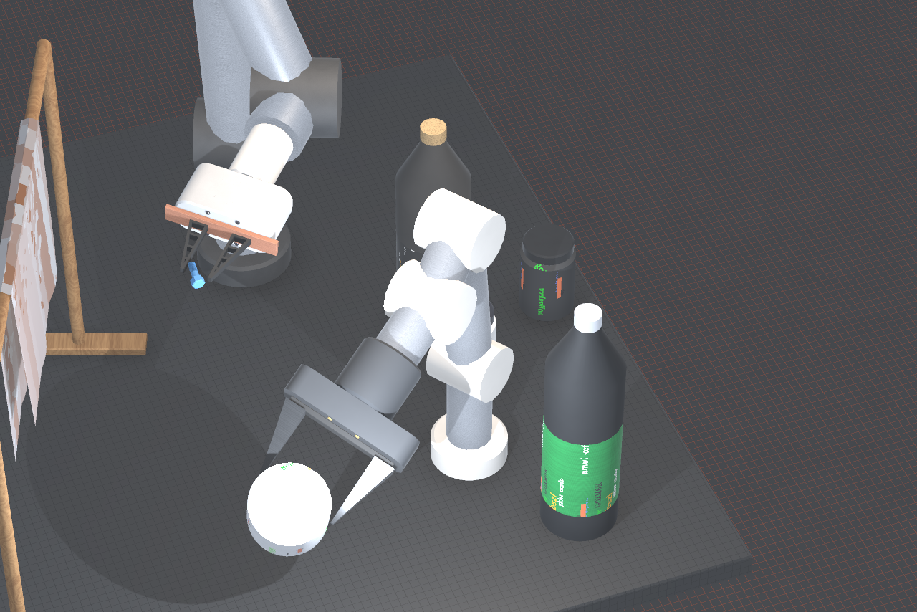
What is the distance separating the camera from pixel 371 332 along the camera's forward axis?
348.7 cm

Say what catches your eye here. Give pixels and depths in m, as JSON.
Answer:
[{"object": "jar", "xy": [289, 509], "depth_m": 2.953}]

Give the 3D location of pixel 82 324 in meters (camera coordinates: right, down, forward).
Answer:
(-0.447, 0.023, 3.436)

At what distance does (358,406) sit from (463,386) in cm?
23.5

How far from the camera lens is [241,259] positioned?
352.8cm

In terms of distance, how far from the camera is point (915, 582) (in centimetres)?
428.4

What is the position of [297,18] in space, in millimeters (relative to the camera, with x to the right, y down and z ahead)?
(-294, -524, 5273)

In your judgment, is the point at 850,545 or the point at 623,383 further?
the point at 850,545

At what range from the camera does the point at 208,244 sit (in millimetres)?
3549

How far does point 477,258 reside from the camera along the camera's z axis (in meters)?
3.054

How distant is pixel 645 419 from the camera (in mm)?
3381

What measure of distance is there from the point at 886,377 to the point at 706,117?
2.280 feet

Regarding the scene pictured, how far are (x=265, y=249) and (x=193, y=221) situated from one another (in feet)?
0.271

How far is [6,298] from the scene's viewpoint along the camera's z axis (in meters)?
2.847

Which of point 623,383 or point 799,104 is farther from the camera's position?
point 799,104

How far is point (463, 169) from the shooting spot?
3.322 m

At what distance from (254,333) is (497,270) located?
0.315m
